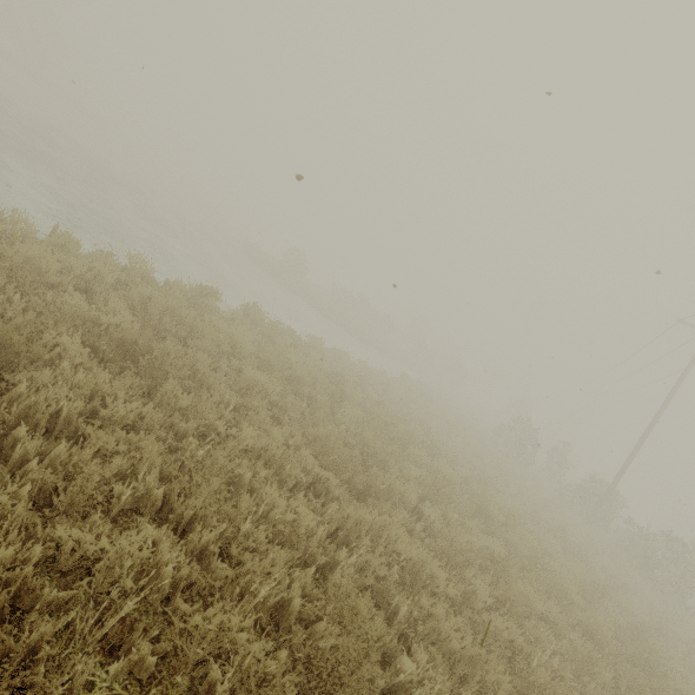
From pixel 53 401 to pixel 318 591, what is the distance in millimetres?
3033

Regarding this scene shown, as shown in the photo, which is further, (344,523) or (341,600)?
(344,523)

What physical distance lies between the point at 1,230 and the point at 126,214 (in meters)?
10.2

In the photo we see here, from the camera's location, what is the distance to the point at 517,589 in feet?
19.2

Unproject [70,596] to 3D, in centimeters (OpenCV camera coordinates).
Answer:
(-187, 168, 249)

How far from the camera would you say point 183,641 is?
2545mm

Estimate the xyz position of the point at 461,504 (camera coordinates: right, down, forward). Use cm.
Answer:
(258, 358, 850)

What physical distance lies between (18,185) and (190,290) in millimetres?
4884

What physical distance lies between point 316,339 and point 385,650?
33.7 feet

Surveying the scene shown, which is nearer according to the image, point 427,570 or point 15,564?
point 15,564

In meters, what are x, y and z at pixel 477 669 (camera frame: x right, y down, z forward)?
(1.30, 3.23, 3.70)

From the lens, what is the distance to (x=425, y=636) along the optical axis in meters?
4.14

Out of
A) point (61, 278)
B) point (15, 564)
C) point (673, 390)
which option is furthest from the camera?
point (673, 390)

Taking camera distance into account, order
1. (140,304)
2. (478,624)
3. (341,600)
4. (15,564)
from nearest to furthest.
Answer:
1. (15,564)
2. (341,600)
3. (478,624)
4. (140,304)

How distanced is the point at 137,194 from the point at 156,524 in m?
21.2

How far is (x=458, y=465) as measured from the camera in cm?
1175

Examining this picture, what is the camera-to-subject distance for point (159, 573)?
109 inches

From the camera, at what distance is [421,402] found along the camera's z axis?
61.7 feet

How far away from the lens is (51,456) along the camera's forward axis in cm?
295

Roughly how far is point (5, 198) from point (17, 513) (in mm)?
8824

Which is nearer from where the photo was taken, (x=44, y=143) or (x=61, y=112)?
(x=44, y=143)
